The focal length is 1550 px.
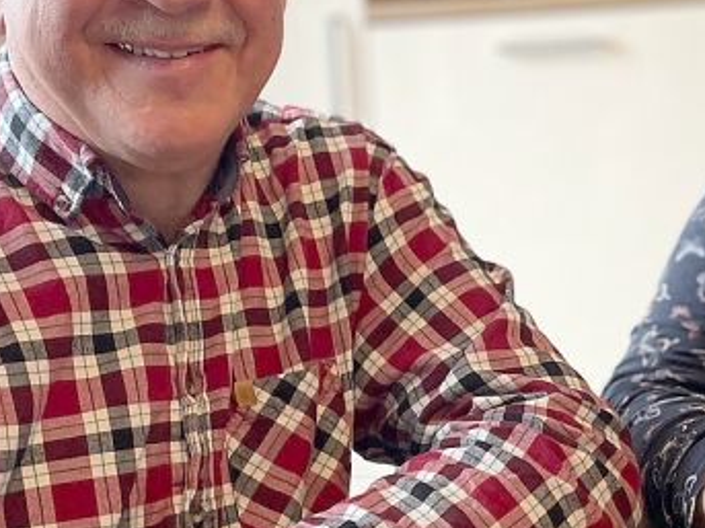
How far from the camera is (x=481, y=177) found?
289 centimetres

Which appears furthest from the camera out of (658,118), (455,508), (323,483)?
(658,118)

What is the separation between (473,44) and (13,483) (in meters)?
1.90

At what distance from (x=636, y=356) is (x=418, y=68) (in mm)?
1588

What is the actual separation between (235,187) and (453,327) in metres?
0.20

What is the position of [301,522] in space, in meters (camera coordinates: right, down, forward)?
(-0.03, 0.18, 1.08)

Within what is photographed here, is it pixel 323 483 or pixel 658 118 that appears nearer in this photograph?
pixel 323 483

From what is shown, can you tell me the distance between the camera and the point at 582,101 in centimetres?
280

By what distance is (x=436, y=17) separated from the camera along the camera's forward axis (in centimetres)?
287

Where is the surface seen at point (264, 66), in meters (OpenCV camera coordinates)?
(-0.07, -0.15, 1.20)

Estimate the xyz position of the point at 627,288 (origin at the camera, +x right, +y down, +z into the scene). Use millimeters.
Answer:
(506, 46, 2832)

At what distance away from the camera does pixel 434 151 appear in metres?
2.92

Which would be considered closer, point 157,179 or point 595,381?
point 157,179

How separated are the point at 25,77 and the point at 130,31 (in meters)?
0.09

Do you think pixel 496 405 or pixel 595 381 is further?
pixel 595 381

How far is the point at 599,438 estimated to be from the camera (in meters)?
1.14

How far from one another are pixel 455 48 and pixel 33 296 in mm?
1850

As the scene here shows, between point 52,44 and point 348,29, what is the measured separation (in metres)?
1.83

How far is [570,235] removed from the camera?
285 centimetres

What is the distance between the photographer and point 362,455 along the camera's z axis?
1.33 meters

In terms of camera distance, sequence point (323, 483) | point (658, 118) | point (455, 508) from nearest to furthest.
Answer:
1. point (455, 508)
2. point (323, 483)
3. point (658, 118)

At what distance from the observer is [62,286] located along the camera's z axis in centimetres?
113

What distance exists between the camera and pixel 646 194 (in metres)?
2.79
